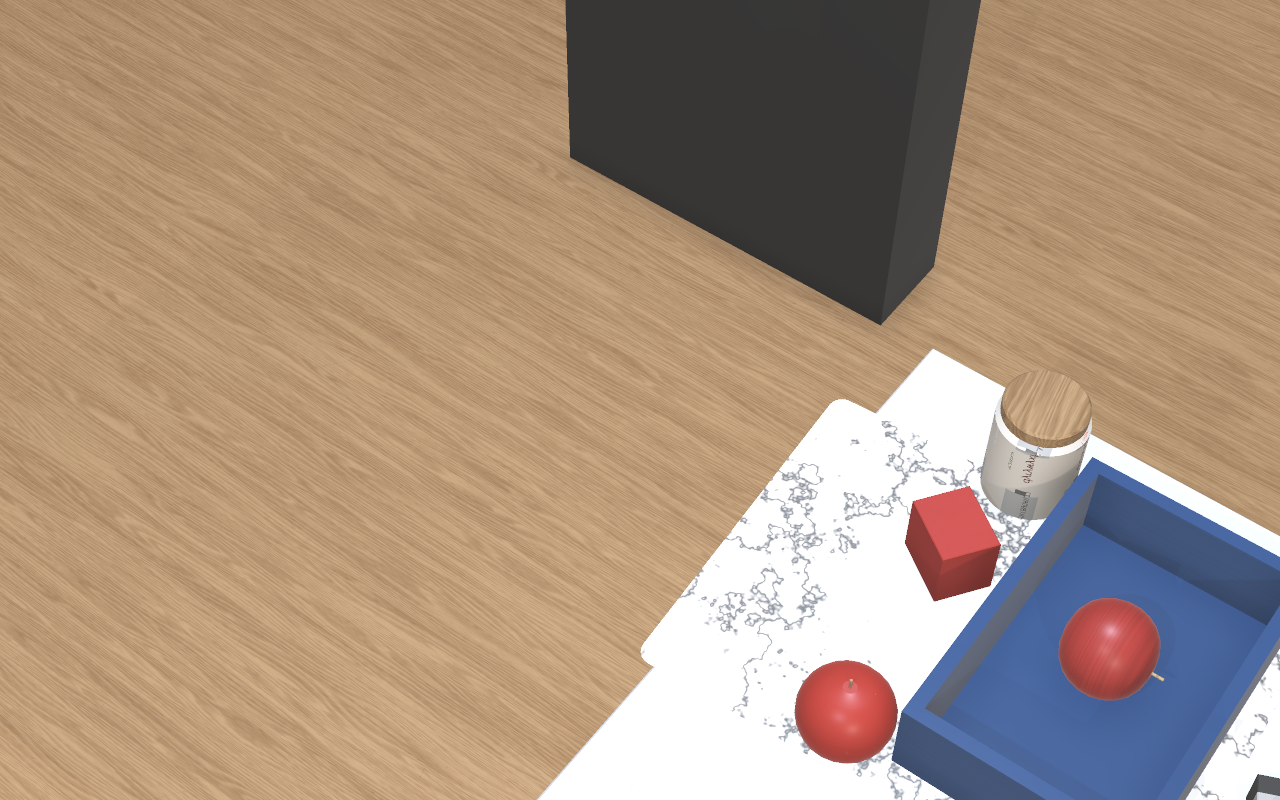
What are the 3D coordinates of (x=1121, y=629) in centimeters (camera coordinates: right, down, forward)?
(37.0, 17.7, 151.6)

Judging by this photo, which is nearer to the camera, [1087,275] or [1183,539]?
[1183,539]

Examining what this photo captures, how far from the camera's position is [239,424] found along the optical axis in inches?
111.91

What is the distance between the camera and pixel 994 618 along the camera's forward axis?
5.060 feet

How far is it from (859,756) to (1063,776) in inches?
6.48

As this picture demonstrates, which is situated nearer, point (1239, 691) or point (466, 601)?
point (1239, 691)

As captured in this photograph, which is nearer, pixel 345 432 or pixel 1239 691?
pixel 1239 691

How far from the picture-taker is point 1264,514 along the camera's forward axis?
108.31 inches

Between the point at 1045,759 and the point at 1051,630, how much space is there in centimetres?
12.0

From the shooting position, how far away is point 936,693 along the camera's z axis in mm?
1491

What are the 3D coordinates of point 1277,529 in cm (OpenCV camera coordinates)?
(88.5, 18.0, 273.5)

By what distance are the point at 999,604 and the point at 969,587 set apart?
91 mm

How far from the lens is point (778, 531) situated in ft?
5.492

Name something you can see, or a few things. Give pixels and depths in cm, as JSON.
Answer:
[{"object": "jar", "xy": [1036, 443], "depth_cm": 160.2}]

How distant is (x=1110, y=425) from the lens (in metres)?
2.850

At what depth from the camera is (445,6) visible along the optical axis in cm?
343.0

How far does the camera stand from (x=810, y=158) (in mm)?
2819

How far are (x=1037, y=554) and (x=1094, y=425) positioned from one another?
1328mm
